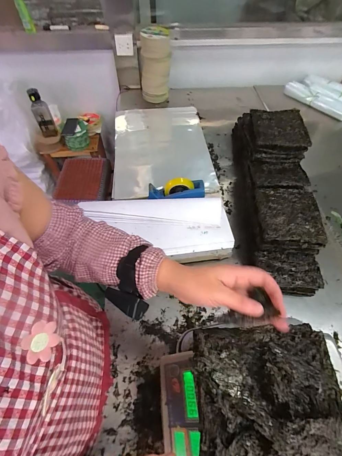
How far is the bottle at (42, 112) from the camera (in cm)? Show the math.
Opposite edges: (31, 88), (52, 137)
Actual size ≈ 29.7 cm
Size in the image = √((52 - 31)² + (137 - 88)²) = 53 px
Focal length ≈ 240 px
Distance = focal length · actual size / size in the image = 240 · 29.7 / 53 = 134.5 cm
